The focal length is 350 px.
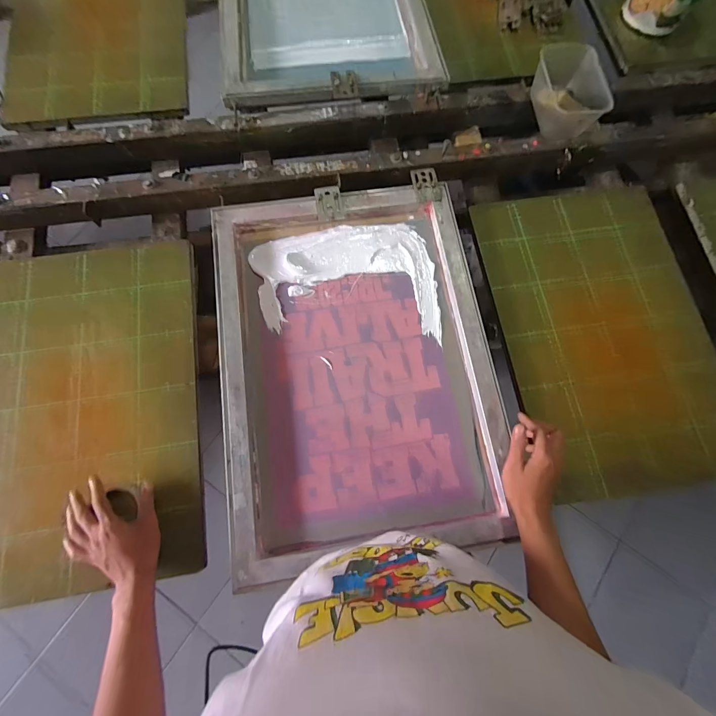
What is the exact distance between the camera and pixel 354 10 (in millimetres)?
873

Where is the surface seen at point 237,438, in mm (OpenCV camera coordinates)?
(-197, 131, 567)

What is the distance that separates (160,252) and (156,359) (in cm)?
22.4

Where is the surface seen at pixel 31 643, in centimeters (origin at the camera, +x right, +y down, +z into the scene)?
(-113.9, 99.7, 120.7)

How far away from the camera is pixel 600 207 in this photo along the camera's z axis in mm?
737

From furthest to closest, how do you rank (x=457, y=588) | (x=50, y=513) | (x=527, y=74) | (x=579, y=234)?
(x=527, y=74)
(x=579, y=234)
(x=50, y=513)
(x=457, y=588)

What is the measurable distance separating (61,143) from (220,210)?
1.165ft

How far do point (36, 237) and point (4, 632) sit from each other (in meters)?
1.43

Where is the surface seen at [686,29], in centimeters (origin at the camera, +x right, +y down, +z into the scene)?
(83.5, -83.5, 88.0)

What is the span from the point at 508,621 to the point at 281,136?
868 mm

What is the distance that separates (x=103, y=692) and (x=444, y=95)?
1143 millimetres

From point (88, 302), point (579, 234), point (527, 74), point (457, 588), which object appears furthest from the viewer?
point (527, 74)

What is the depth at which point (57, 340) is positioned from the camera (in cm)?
62.9

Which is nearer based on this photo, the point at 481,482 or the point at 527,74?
the point at 481,482

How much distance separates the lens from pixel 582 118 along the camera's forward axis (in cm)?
68.0

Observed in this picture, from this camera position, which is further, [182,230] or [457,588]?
[182,230]

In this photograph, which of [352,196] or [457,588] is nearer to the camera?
[457,588]

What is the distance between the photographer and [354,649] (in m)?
0.23

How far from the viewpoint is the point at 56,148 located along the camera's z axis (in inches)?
27.67

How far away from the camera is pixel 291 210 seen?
2.300 feet

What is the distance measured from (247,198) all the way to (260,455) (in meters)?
0.51

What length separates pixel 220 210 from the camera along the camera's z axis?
69.0 centimetres

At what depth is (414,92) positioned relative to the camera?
2.433 ft
